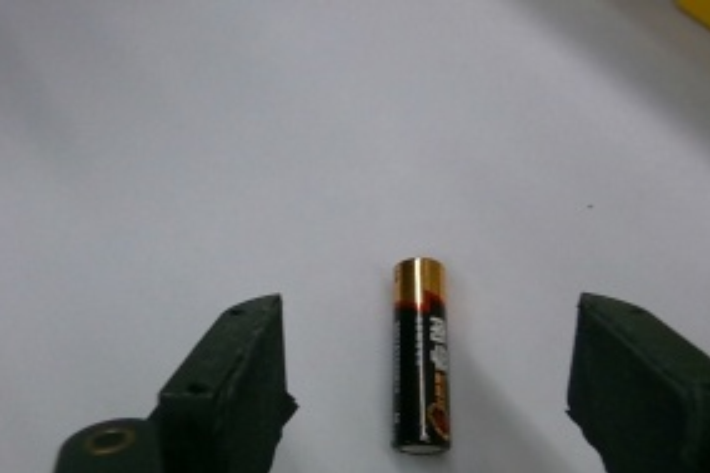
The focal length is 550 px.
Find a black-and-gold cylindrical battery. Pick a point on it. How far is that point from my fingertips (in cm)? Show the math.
Where the fingertips would meet: at (427, 331), depth ≈ 11.2 cm
Black-and-gold cylindrical battery: at (418, 401), depth ≈ 12.7 cm
Ahead = object depth - fingertip depth = 12.7 - 11.2 = 1.5 cm
Right of the fingertips ≈ -0.1 cm
Down from the fingertips ≈ 1.7 cm
Straight-line distance = sqrt(ahead^2 + right^2 + down^2) = sqrt(1.5^2 + (-0.1)^2 + 1.7^2) = 2.3 cm
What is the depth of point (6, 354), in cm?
14.9
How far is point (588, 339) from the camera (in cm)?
9.2
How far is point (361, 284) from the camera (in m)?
0.154
